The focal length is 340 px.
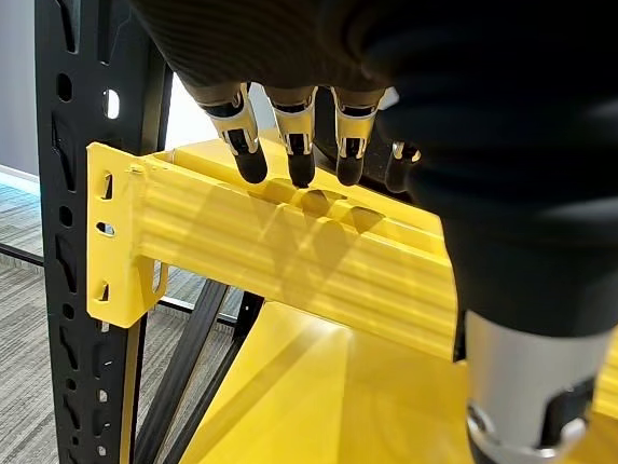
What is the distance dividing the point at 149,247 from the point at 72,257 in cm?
5.8

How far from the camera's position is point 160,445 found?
344 millimetres

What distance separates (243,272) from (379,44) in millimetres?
124

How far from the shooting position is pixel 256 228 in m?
0.155

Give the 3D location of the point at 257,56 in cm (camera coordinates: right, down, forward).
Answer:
(-1.2, -4.0, 8.1)

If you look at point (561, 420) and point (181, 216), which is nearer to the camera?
point (561, 420)

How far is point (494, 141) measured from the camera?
49 mm

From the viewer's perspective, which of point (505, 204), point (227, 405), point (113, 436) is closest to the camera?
point (505, 204)

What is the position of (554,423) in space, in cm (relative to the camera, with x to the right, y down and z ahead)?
(4.7, 3.7, 6.1)

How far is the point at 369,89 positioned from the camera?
11.5 centimetres

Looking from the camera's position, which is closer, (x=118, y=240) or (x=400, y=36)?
(x=400, y=36)

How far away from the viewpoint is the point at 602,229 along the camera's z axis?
0.045 m

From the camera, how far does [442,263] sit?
0.474 feet

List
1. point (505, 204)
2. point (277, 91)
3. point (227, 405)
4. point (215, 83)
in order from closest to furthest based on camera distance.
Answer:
point (505, 204) → point (215, 83) → point (277, 91) → point (227, 405)

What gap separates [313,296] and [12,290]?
3.263ft

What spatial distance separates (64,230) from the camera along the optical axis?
18.7 centimetres

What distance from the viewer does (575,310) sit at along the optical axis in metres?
0.052

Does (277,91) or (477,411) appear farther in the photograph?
(277,91)

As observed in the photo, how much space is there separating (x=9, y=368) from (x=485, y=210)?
0.915 m

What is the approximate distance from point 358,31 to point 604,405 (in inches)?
7.83

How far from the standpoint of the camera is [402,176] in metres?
0.163

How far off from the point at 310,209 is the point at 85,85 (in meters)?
0.115

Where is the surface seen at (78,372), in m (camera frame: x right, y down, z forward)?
(-0.157, 0.096, 0.228)
